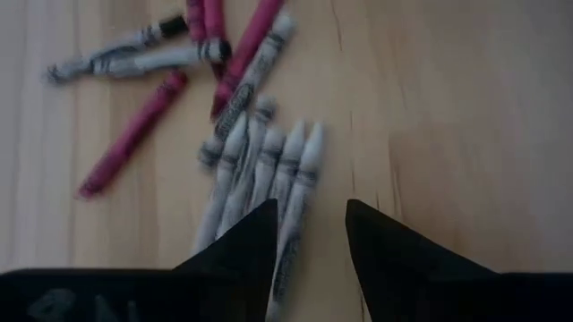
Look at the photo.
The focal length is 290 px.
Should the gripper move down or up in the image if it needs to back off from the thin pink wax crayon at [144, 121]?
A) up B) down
B) down
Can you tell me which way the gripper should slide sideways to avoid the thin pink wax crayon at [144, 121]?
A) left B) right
B) right
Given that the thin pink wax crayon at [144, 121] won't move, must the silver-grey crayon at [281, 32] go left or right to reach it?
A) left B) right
A) left
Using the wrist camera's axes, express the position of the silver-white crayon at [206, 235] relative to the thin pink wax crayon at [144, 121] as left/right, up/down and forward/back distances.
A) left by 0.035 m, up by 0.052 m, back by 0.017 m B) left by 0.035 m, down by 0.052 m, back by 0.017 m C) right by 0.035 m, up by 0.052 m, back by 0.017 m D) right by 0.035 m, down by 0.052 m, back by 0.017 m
D) right by 0.035 m, down by 0.052 m, back by 0.017 m
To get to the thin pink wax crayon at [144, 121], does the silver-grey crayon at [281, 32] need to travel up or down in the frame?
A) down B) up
A) down
